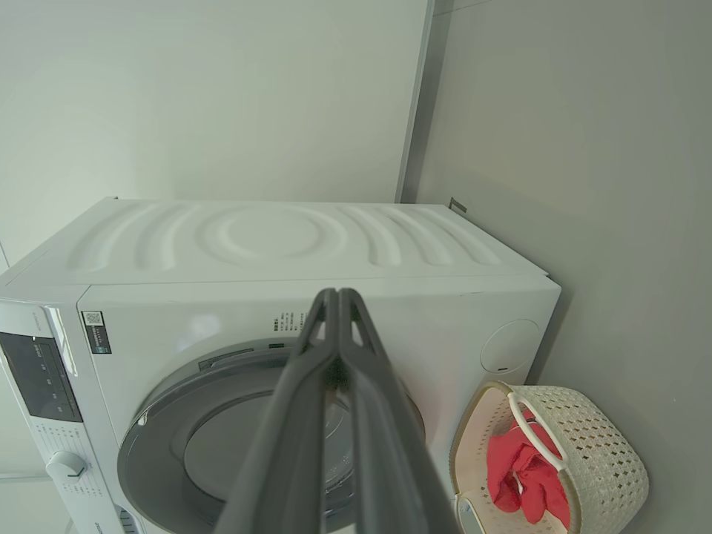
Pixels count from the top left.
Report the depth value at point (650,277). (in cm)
approx. 47.6 cm
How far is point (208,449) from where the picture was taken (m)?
approx. 0.547 m
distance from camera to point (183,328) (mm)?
approx. 457 mm
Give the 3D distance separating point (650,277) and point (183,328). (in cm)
approx. 60.7 cm
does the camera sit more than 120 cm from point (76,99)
no
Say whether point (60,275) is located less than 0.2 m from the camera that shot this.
no
